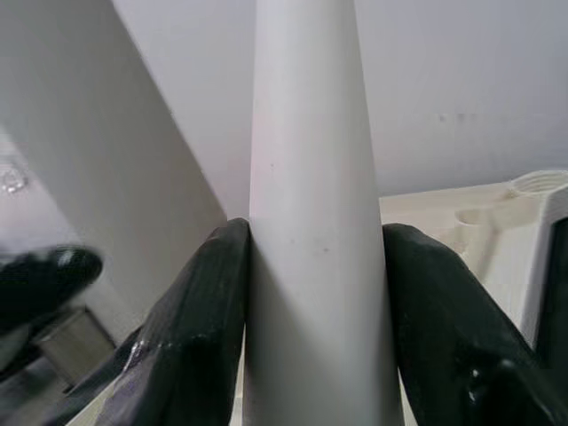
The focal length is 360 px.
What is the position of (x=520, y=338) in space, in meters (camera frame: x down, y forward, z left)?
(0.021, 0.058, -0.039)

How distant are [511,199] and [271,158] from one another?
0.31 m

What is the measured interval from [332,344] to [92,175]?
34.87 inches

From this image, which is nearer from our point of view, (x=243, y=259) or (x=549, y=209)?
(x=243, y=259)

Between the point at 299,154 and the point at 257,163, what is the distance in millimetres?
12

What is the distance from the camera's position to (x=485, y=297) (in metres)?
0.06

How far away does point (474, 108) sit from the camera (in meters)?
0.41

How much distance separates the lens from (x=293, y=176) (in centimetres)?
8.2

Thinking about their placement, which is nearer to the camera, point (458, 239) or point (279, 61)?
point (279, 61)

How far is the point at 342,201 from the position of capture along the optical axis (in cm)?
7.9

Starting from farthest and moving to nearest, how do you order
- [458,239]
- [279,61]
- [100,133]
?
[100,133]
[458,239]
[279,61]

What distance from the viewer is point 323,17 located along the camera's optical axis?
93mm

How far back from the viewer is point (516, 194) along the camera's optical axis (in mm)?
321

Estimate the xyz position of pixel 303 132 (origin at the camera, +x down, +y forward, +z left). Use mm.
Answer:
(-18, 84, -4)

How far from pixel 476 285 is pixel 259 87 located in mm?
70

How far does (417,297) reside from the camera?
66 mm

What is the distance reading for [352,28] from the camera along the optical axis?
0.320 feet

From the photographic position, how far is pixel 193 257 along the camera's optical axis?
0.241ft

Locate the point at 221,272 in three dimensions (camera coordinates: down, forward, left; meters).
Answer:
(0.012, 0.067, 0.012)

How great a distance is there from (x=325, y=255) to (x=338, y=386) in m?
0.03

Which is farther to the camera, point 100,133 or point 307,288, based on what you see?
point 100,133

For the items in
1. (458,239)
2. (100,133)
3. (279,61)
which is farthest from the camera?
(100,133)
